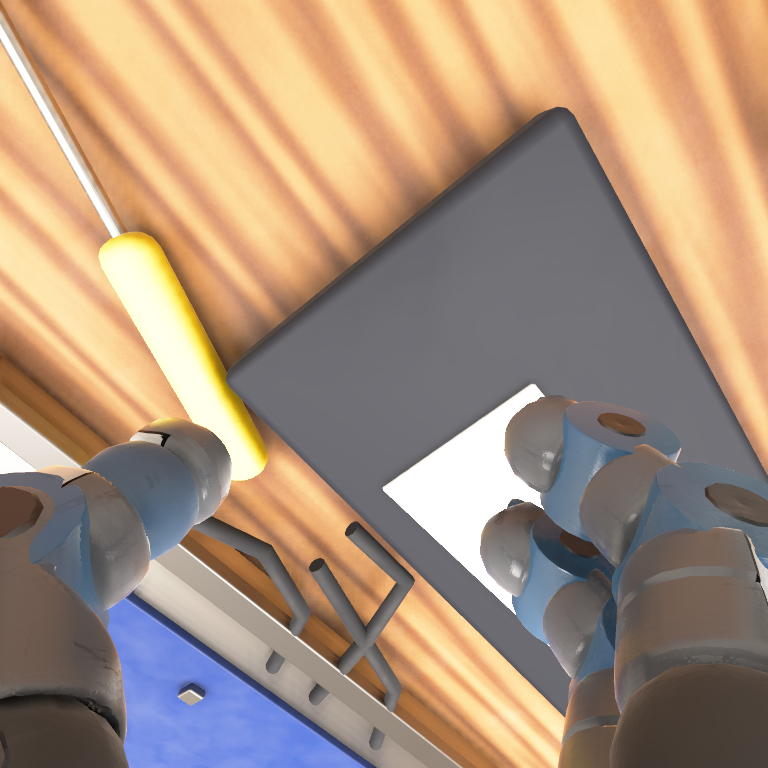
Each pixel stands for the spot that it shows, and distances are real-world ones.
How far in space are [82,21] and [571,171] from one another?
237 mm

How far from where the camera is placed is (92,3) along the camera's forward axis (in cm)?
21.5

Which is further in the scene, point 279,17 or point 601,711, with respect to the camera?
point 279,17

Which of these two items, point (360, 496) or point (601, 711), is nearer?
point (601, 711)

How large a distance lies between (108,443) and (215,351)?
0.111m

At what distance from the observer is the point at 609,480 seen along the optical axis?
0.267 ft

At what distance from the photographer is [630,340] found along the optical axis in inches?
9.69

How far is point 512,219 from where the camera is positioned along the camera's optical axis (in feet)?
0.726

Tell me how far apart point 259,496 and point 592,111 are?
30.6 cm

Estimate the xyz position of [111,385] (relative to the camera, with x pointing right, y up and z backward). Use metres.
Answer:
(-0.174, -0.001, -0.298)

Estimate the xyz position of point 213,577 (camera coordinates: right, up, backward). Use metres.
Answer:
(-0.117, -0.133, -0.322)

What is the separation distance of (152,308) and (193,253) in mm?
40

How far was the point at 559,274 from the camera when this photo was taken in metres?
0.232

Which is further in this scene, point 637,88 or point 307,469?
point 307,469

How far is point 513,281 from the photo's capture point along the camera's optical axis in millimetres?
234

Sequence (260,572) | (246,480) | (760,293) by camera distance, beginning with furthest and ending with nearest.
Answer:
(260,572) > (246,480) > (760,293)

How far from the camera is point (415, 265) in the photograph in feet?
0.758

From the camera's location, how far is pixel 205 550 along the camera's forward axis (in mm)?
324

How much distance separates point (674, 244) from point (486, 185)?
0.121 m

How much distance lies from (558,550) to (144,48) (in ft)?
0.903

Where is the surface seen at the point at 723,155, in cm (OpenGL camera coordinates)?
(17.3, 11.6, -23.8)

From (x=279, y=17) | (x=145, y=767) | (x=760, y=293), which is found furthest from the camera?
(x=145, y=767)

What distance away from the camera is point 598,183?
215 mm
